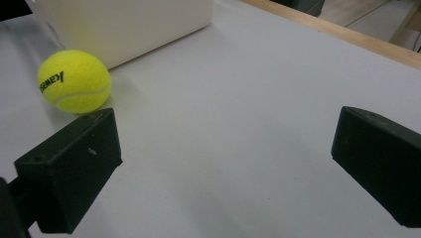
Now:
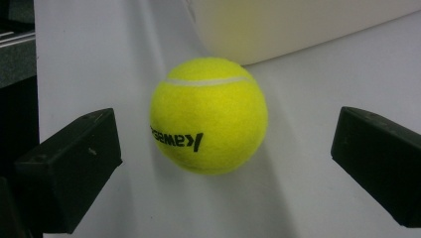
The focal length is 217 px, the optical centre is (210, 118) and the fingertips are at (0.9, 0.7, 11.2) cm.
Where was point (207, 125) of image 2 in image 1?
[65, 67]
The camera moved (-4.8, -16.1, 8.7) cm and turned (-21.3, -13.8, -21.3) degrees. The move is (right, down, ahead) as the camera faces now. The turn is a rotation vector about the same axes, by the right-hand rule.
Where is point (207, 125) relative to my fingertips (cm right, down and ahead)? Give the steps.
Match in image 1: (65, 67)
Lens distortion: small
Without the rotation = (65, 67) rotated by (21.3, 13.8, 21.3) degrees = (154, -65)
Disparity in y = -65 - 125 = -190 px
Pixels from centre = -65 - 118 = -183 px
Depth = (focal length × move down - pixels from centre × move ahead) / disparity = (217 × (-16.1) - (-183) × 8.7) / (-190) = (-3493.7 - (-1592.1)) / (-190) = -1901.6 / (-190) = 10.0 cm
Right of the camera = (x - centre x) × depth / focal length = (207 - 210) × 10.0 / 217 = -0.1 cm
Down from the camera = (y - centre y) × depth / focal length = (125 - 118) × 10.0 / 217 = 0.3 cm
Offset = (right, down, depth) - fingertips = (-0.1, 0.3, 10.0) - (0.9, 0.7, 11.2) = (-1.0, -0.4, -1.2) cm
Between the fingers? yes
